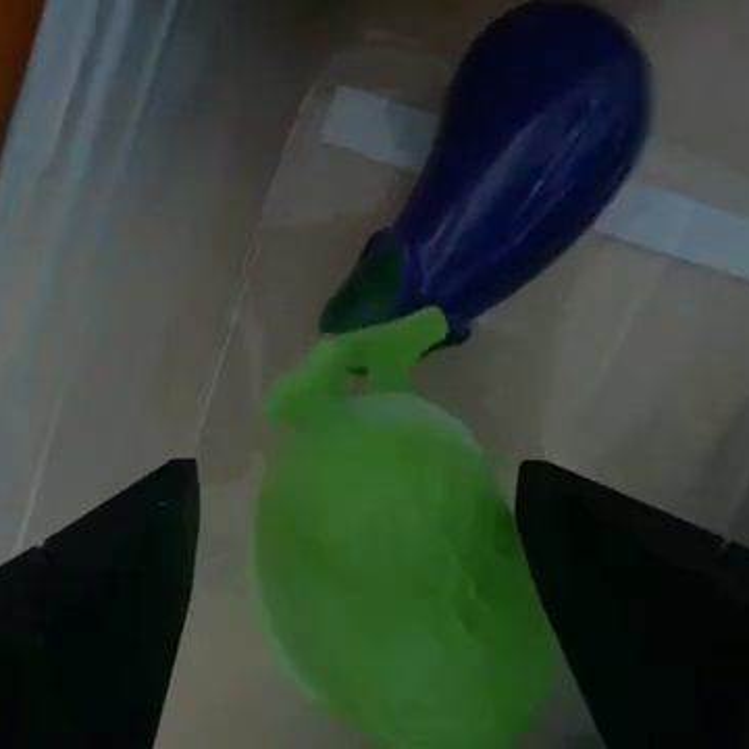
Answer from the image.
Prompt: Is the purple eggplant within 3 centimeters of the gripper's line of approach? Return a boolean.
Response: False

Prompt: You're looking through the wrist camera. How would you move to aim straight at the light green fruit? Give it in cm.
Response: Move 0.4 centimeters right and 0.6 centimeters down.

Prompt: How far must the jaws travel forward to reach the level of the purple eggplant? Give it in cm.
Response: Estimated 2.0 centimeters.

